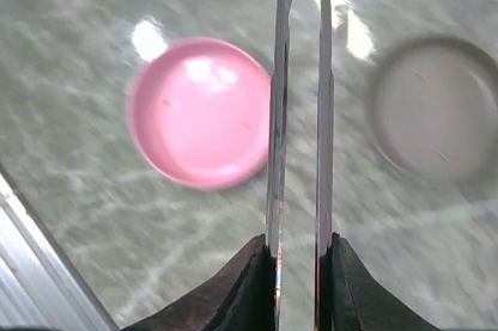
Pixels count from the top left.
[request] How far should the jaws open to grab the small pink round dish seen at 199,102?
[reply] 10.6 cm
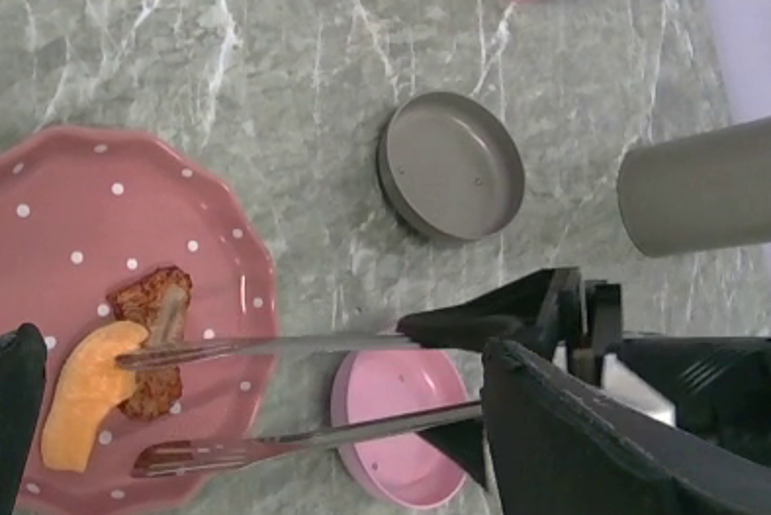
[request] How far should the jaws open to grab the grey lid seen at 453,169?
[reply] 11.1 cm
